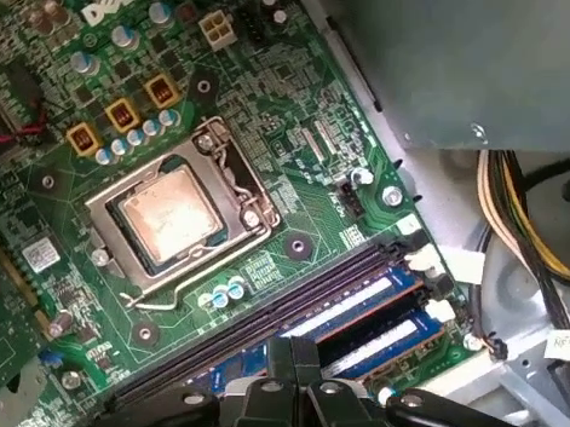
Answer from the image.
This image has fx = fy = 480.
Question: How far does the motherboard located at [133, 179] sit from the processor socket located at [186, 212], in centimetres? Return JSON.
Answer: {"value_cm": 2.5}

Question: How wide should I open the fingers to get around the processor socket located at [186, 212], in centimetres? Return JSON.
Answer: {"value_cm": 6.7}

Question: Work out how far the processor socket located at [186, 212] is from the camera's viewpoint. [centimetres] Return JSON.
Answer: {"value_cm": 19.2}

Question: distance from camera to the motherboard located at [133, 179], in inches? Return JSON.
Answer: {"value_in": 7.6}

